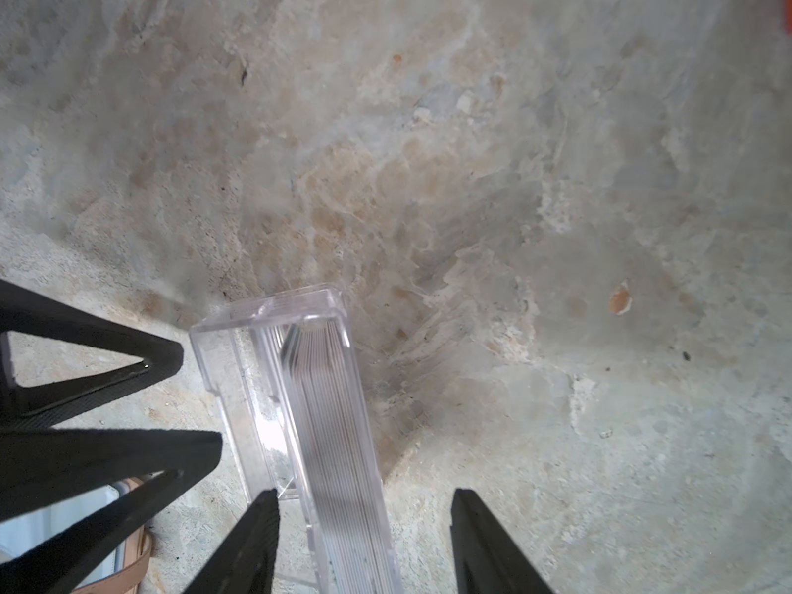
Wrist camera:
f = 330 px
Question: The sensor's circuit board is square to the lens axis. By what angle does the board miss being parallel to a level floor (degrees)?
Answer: 12°

